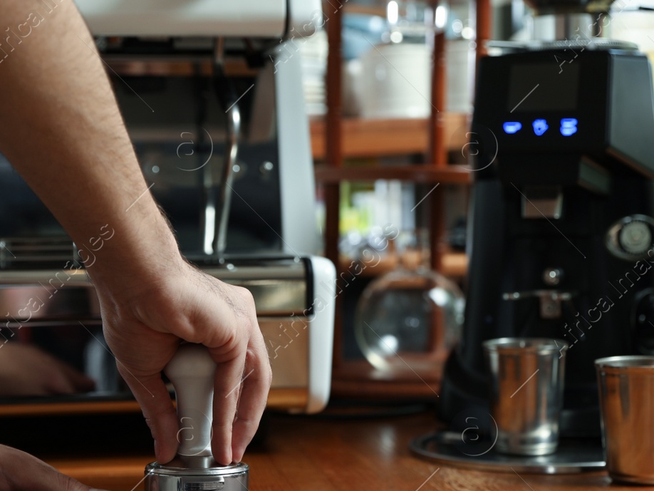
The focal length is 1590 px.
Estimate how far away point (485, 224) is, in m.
1.36
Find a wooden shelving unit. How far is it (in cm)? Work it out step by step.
Pixel: (387, 135)
Endpoints: (312, 140), (468, 127)
Size in the image = √((468 - 312)² + (140 - 127)²) = 157 px
Physical size ≈ 19.9 cm
Distance from the camera = focal length · physical size / size in the image = 1590 · 19.9 / 157 = 201.5 cm
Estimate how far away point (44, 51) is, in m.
0.86
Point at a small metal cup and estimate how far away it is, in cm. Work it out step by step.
Pixel: (642, 416)
Endpoints: (639, 355), (645, 484)
Size in the image = √((645 - 639)² + (484 - 355)²) = 129 px
Physical size ≈ 9.2 cm
Distance from the camera = focal length · physical size / size in the image = 1590 · 9.2 / 129 = 113.4 cm
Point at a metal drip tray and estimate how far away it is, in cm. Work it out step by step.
Pixel: (506, 462)
Endpoints: (410, 449), (604, 460)
Size in the image = √((604 - 410)² + (460 - 449)²) = 194 px
Physical size ≈ 15.0 cm
Distance from the camera = focal length · physical size / size in the image = 1590 · 15.0 / 194 = 122.9 cm
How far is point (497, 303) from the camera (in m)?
1.34
